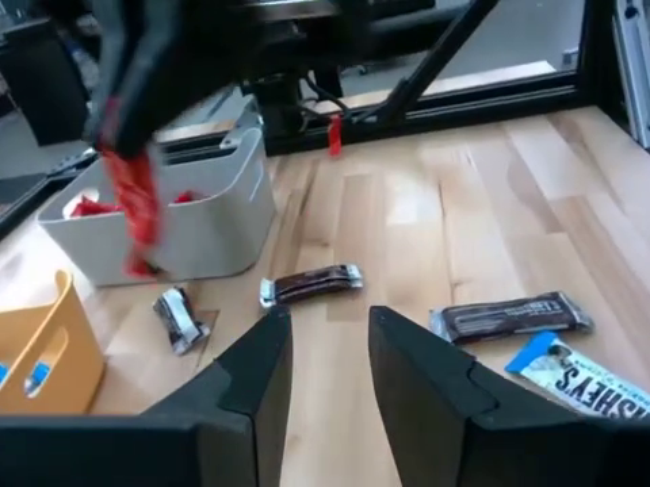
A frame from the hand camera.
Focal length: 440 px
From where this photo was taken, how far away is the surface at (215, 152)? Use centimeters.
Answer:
58 cm.
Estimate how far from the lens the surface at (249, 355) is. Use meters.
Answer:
0.08 m.
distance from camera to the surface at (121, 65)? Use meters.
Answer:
0.19 m.
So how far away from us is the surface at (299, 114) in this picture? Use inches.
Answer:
22 in.
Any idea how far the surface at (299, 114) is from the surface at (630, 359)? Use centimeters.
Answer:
44 cm.
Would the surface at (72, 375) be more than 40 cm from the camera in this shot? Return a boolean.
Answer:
False
